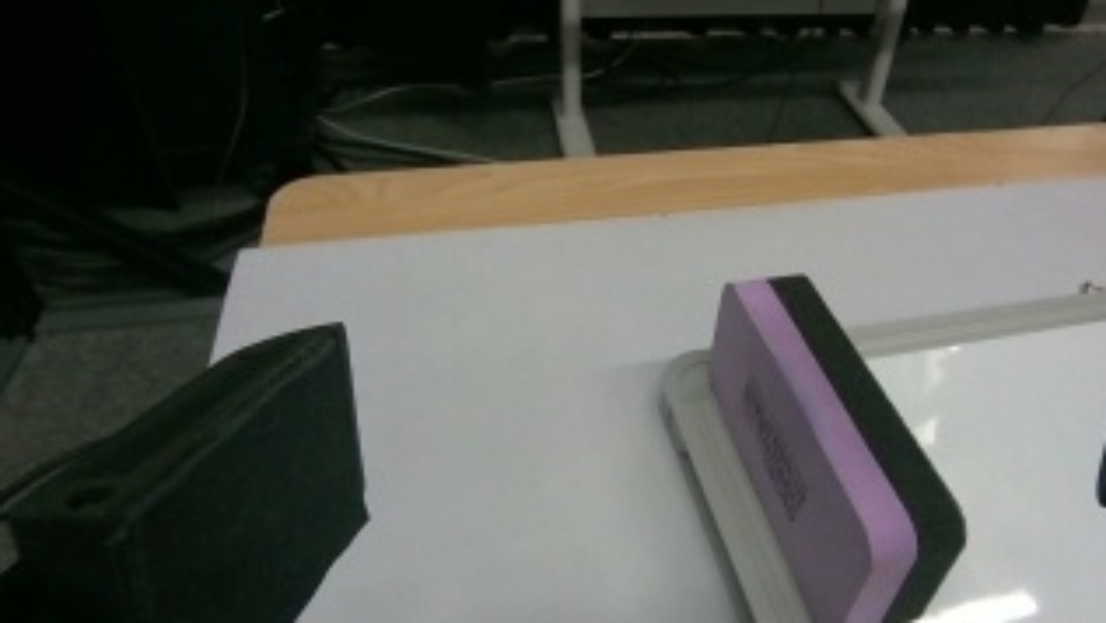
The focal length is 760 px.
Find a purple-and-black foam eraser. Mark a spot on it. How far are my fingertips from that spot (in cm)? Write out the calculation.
Where the fingertips would meet: pixel (722, 376), depth ≈ 11.4 cm
Purple-and-black foam eraser: pixel (862, 509), depth ≈ 18.7 cm
Forward = object depth - fingertip depth = 18.7 - 11.4 = 7.3 cm
Right of the fingertips ≈ 4.1 cm
Down from the fingertips ≈ 3.8 cm
Total distance = √(forward² + right² + down²) = √(7.3² + 4.1² + 3.8²) = 9.2 cm
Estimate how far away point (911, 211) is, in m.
0.405
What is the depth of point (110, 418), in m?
1.062
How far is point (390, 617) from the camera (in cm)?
21.9
